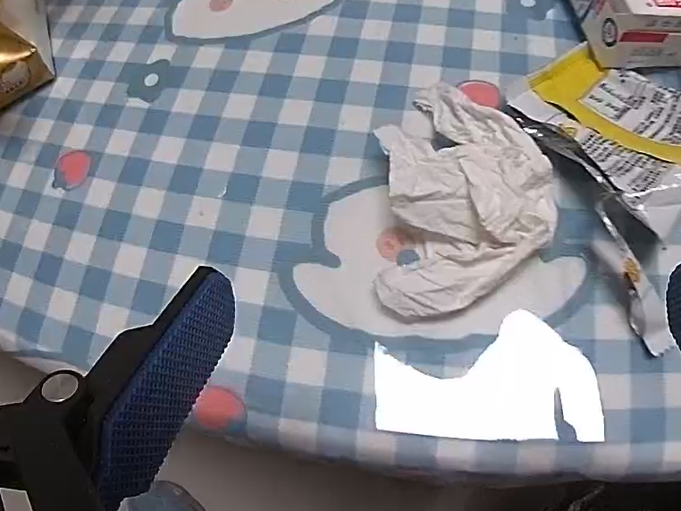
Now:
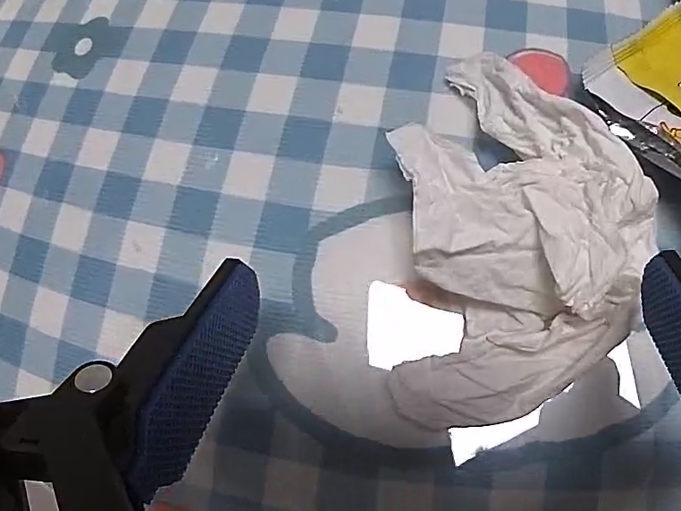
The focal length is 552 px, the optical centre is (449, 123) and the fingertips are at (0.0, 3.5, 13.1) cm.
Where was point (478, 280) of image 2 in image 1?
[431, 218]
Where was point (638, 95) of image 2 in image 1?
[545, 107]
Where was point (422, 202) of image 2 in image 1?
[395, 167]
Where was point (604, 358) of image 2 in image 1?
[516, 270]
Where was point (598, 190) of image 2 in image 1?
[508, 161]
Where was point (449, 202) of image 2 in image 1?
[412, 168]
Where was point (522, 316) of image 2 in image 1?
[461, 244]
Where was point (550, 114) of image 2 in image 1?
[479, 118]
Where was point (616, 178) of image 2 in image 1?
[521, 155]
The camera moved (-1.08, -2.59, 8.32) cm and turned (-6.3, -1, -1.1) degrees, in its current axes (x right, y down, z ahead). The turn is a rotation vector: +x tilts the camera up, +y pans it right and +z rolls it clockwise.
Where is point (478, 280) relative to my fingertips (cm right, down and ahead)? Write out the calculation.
Match in image 1: (431, 218)
Lens distortion: small
Corrected for the turn = (431, 218) rotated by (6.3, 1, 1.1) degrees = (440, 156)
Disparity in y = 156 − 280 = -124 px
Pixels from centre = 156 − 123 = 33 px
Depth = (focal length × move down − pixels from centre × move ahead) / disparity = (552 × (-2.59) − 33 × 8.32) / (-124) = (-1429.68 − 274.56) / (-124) = -1704.24 / (-124) = 13.7 cm
Right of the camera = (x − centre x) × depth / focal length = (478 − 449) × 13.7 / 552 = 0.7 cm
Down from the camera = (y − centre y) × depth / focal length = (280 − 123) × 13.7 / 552 = 3.9 cm
Offset = (right, down, depth) − fingertips = (0.7, 3.9, 13.7) − (0.0, 3.5, 13.1) = (0.7, 0.4, 0.6) cm
Between the fingers? yes
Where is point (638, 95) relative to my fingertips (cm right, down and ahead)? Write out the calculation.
Match in image 1: (545, 107)
Lens distortion: too large to triangulate
Depth ≈ 16.9 cm
Right of the camera ≈ 6.1 cm
Down from the camera ≈ -0.9 cm
Offset = (right, down, depth) − fingertips = (6.1, -0.9, 16.9) − (0.0, 3.5, 13.1) = (6.1, -4.4, 3.8) cm
Between the fingers? no
